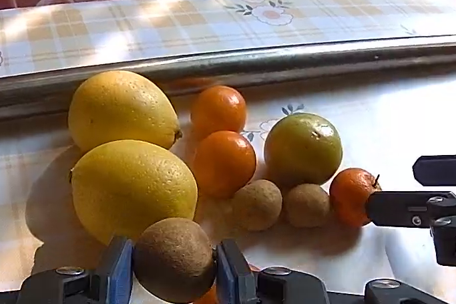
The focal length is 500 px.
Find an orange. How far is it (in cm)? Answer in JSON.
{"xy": [222, 162], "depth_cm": 27.8}
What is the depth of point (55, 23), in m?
0.410
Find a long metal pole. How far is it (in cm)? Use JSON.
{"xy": [19, 96], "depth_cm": 30.2}
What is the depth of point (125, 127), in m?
0.268
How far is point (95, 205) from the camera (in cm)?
23.3
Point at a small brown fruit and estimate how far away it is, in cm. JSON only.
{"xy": [174, 250], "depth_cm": 13.7}
